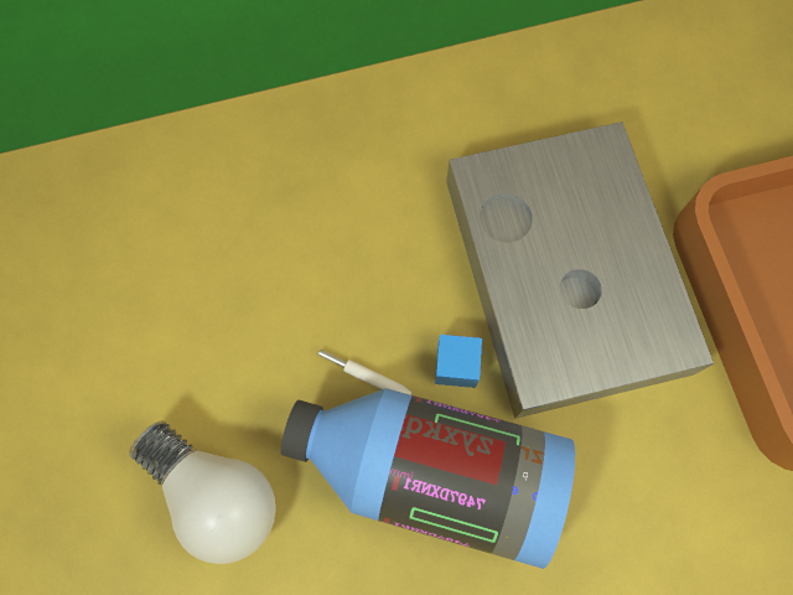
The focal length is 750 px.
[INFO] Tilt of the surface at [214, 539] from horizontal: 34 degrees
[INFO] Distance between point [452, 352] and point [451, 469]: 3.1 inches
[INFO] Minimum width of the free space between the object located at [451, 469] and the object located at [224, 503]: 0.6 inches
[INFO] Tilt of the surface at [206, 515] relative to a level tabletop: 9 degrees
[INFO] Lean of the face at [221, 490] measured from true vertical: 69 degrees
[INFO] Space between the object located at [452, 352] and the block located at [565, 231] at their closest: 0.4 inches
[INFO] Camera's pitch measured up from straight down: 18 degrees
